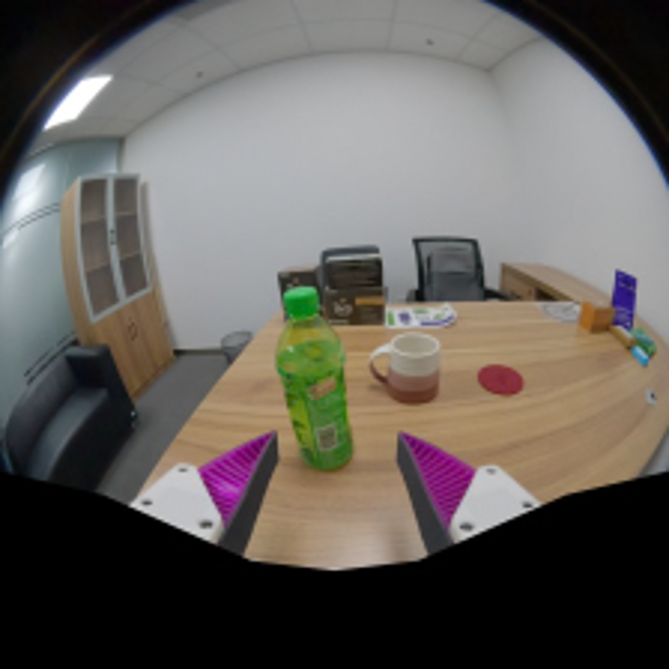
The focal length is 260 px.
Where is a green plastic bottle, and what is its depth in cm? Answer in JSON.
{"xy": [315, 383], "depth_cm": 21.2}
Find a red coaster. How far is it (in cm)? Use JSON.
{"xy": [503, 380], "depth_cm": 36.2}
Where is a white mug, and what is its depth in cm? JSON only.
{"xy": [407, 365], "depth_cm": 33.4}
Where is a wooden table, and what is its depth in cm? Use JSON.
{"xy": [539, 419], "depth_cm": 26.7}
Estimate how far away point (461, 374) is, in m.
0.402
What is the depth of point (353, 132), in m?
1.393
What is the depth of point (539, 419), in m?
0.267
